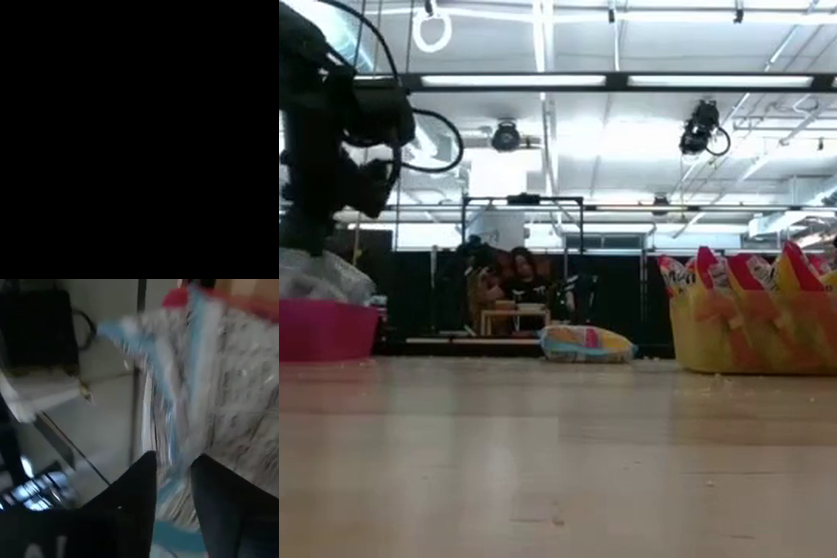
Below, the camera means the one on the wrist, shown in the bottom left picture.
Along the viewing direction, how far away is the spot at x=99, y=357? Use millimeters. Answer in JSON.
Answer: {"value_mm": 1806}
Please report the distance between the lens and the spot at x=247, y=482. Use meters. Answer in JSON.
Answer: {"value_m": 0.072}
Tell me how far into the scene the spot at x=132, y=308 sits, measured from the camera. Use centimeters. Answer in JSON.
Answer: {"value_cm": 136.6}
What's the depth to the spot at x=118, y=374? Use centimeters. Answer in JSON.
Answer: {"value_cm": 170.0}
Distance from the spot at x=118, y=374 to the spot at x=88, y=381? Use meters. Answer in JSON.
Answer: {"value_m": 0.472}
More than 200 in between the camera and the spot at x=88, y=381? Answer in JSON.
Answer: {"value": false}
